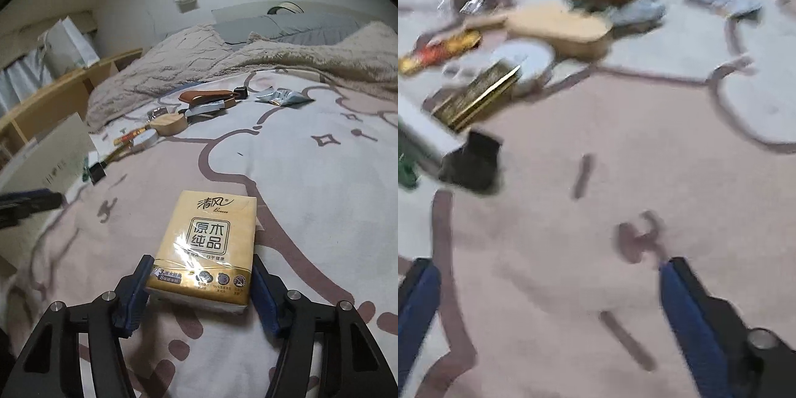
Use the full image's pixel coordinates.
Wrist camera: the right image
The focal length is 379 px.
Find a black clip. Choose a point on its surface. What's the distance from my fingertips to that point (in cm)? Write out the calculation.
Where the fingertips would meet: at (546, 264), depth ≈ 13.1 cm
Black clip: at (476, 163), depth ≈ 21.4 cm
Ahead = object depth - fingertip depth = 21.4 - 13.1 = 8.3 cm
Right of the fingertips ≈ -4.0 cm
Down from the fingertips ≈ -3.6 cm
Total distance = sqrt(ahead^2 + right^2 + down^2) = sqrt(8.3^2 + (-4.0)^2 + (-3.6)^2) = 9.9 cm
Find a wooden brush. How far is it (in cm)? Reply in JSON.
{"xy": [563, 30], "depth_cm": 29.9}
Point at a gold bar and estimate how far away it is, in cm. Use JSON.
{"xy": [476, 95], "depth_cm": 25.8}
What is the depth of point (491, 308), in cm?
17.5
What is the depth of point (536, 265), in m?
0.193
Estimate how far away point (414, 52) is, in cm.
30.3
